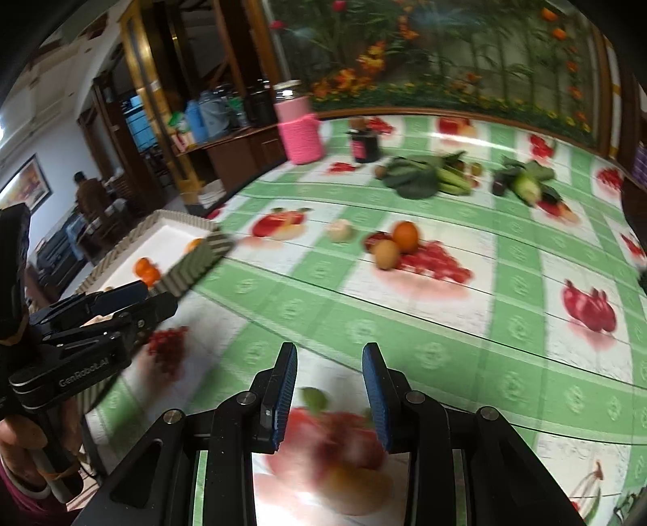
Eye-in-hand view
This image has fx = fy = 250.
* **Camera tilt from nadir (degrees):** 49
